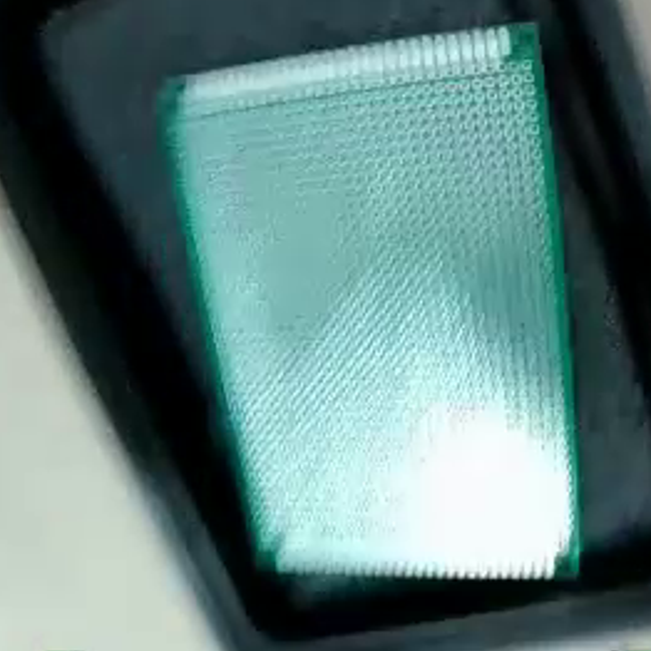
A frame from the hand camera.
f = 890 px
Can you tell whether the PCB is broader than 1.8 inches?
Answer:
yes
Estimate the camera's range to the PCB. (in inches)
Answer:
7.2
